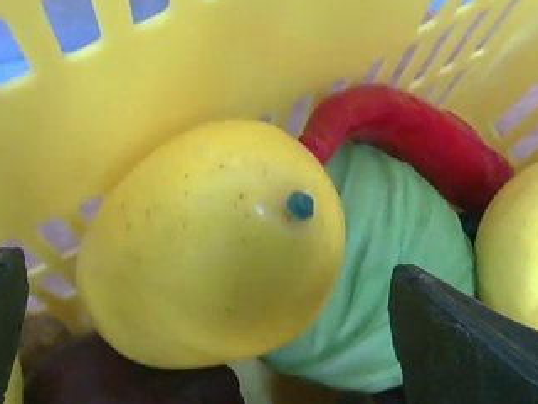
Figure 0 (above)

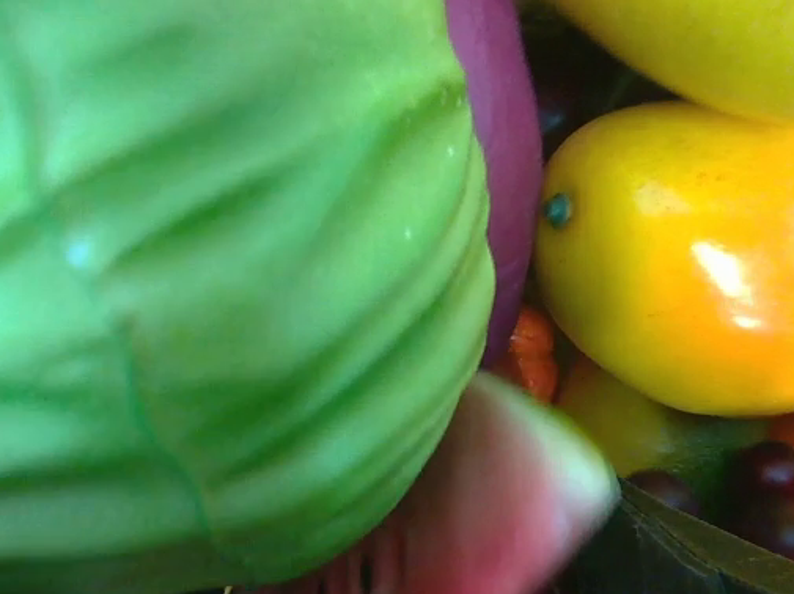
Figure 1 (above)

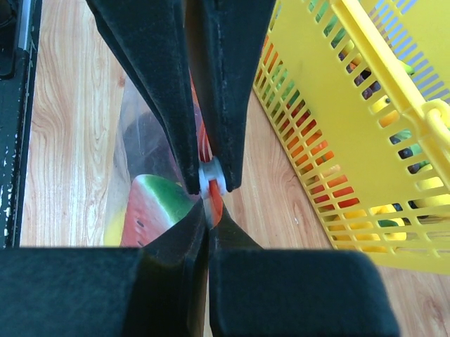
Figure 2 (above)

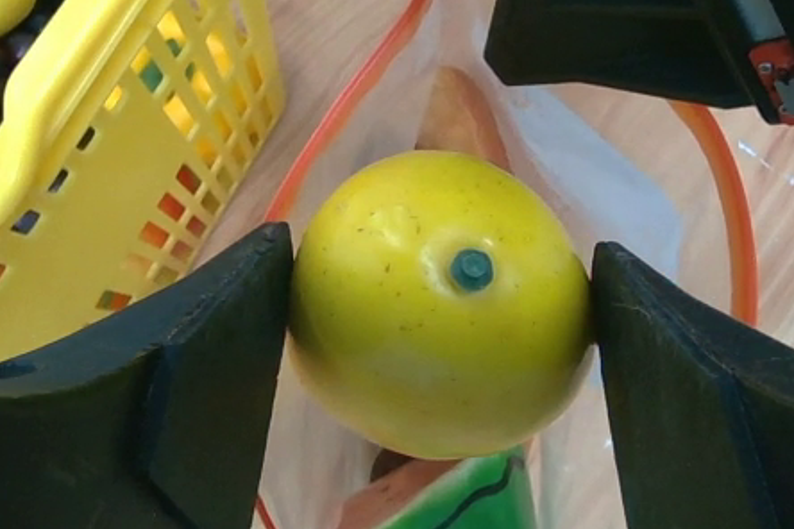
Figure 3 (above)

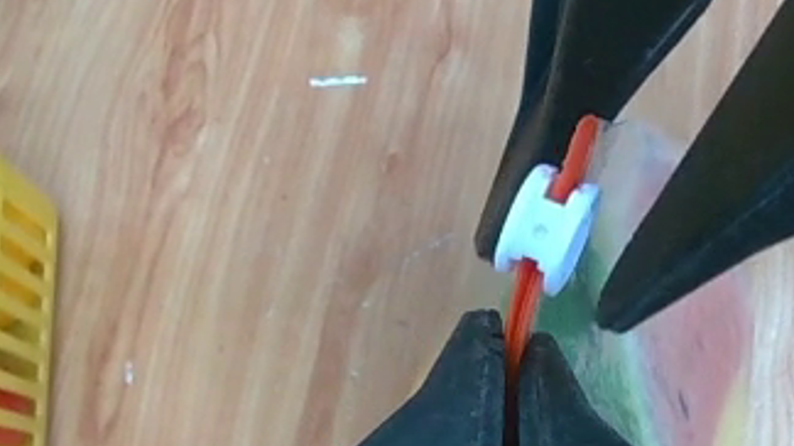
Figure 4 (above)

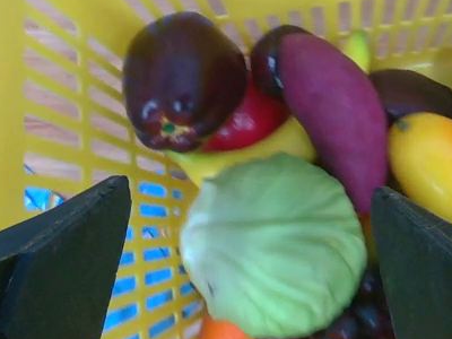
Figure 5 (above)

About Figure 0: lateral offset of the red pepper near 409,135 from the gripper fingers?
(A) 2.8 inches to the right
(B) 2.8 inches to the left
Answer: (A) 2.8 inches to the right
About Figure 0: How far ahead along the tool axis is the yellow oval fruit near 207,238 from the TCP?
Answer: 0.7 inches
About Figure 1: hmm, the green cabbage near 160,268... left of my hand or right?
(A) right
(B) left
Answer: (B) left
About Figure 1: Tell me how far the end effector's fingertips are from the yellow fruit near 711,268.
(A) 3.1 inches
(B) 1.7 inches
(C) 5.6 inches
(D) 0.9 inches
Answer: (A) 3.1 inches
